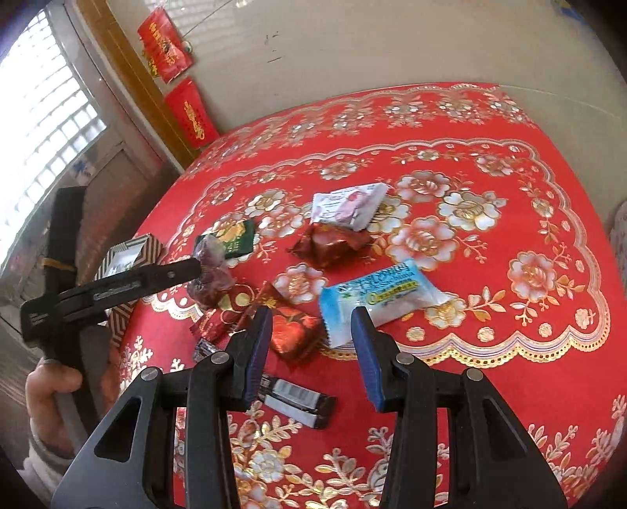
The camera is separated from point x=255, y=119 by 645 mm.
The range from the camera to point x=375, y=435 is 117 mm.
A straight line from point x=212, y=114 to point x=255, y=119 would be 168 mm long.
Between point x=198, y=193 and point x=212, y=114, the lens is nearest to point x=198, y=193.
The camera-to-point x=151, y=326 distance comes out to 257 mm.
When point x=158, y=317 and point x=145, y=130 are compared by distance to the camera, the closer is point x=158, y=317.
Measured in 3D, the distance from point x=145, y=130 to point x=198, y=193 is 520 mm.
